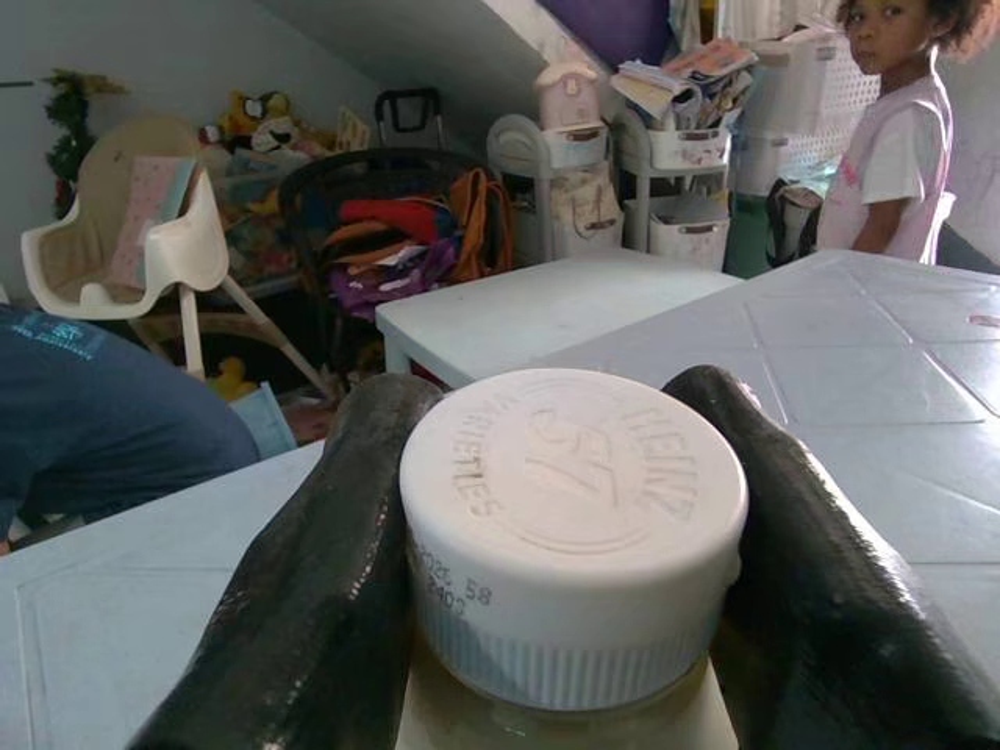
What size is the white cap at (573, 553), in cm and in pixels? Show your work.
True size ~ 3.9 cm
Opposite edges: (573, 371), (573, 710)
Size in pixels = 710 - 371 = 339 px
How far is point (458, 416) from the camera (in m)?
0.07
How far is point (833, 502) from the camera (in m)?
0.06
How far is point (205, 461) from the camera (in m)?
0.87
